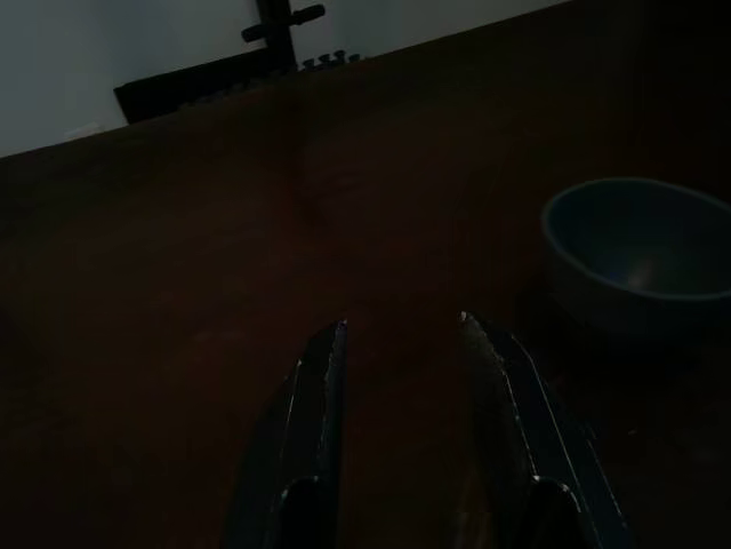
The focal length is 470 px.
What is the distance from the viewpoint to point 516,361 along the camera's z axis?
85 millimetres

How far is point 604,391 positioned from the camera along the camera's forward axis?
0.21 meters

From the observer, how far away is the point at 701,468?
183 mm

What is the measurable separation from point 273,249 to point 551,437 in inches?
10.05

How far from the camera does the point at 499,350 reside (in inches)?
3.50

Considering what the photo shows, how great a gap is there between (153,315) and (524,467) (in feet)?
0.84

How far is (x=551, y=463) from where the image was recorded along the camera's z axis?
0.221ft

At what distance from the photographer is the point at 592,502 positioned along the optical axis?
63 millimetres

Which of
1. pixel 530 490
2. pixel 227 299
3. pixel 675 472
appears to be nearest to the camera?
pixel 530 490

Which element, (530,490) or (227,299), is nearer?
(530,490)

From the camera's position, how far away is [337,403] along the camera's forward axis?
80 mm

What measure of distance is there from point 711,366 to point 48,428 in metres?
0.31

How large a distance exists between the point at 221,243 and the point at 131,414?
13.0 cm

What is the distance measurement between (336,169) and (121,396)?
0.749 feet

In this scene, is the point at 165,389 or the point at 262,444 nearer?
the point at 262,444

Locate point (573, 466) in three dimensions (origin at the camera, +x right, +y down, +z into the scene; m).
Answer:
(0.029, 0.028, 0.067)

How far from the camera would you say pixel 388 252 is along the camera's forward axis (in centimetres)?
29.2

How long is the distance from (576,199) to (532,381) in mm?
187

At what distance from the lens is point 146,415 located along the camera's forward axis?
0.734 feet

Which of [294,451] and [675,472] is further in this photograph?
[675,472]

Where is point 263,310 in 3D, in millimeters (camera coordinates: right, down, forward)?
(-60, 22, 265)

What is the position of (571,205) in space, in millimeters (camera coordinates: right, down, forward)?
(104, -34, 241)

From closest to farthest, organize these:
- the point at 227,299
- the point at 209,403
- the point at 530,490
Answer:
the point at 530,490, the point at 209,403, the point at 227,299
